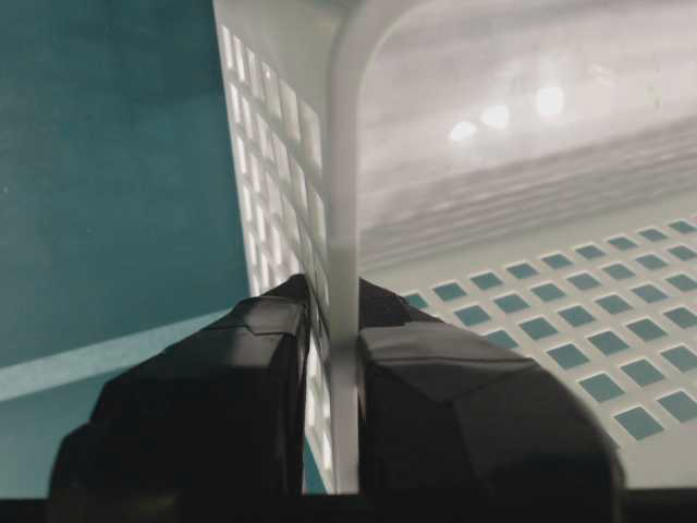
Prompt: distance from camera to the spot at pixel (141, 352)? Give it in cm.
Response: 25.1 cm, roughly.

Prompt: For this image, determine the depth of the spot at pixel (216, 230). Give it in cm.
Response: Looks like 24.0 cm.

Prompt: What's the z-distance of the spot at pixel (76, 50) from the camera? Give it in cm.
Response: 19.8 cm, roughly.

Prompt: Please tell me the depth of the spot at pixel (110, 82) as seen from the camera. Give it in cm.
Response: It's 20.5 cm away.

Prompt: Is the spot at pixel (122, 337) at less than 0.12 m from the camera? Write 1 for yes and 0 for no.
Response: 0

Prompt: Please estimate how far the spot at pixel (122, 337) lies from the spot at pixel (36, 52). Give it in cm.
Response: Roughly 9.9 cm in a straight line.

